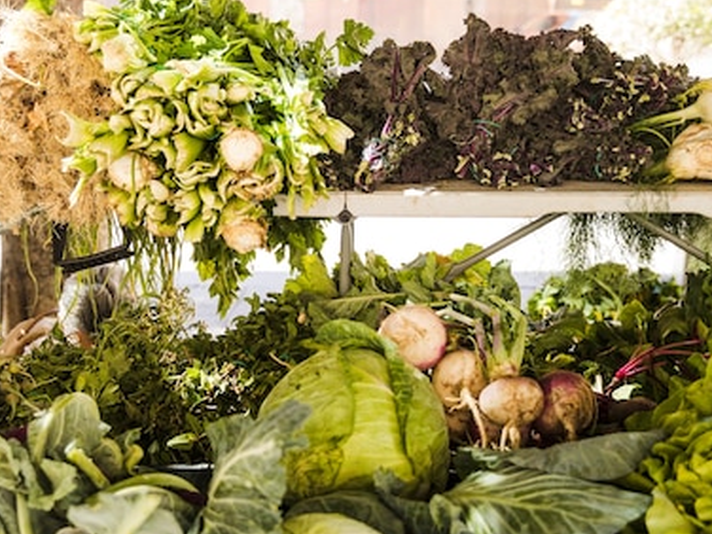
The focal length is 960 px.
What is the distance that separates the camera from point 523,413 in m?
2.08

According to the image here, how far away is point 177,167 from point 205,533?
1.01 m

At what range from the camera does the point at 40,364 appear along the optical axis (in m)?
2.41

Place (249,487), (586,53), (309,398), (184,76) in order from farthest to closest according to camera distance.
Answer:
(586,53), (184,76), (309,398), (249,487)

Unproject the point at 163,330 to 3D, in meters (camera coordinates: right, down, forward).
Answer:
(-0.54, 0.18, 2.69)

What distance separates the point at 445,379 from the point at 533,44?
1.00m

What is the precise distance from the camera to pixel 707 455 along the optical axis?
5.33 feet

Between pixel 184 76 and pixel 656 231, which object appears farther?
pixel 656 231

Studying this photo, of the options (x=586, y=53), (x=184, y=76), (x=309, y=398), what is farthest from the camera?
(x=586, y=53)

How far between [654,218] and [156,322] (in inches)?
63.7

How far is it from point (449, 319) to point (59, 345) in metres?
1.03

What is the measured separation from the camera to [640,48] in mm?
8223

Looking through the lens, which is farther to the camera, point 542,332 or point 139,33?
point 542,332

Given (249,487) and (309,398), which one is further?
(309,398)

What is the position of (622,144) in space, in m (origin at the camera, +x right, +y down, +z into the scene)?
(0.73, -0.34, 2.63)

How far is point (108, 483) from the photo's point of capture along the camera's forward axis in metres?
1.64

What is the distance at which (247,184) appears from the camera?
2306 millimetres

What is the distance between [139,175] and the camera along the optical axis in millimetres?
2283

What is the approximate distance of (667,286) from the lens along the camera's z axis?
3.96 metres

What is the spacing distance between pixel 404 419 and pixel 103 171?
3.22 feet

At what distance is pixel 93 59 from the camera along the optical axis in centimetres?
239

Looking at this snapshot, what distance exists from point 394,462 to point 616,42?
7.21 meters

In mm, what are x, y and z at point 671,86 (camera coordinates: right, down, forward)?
(899, -516, 2714)
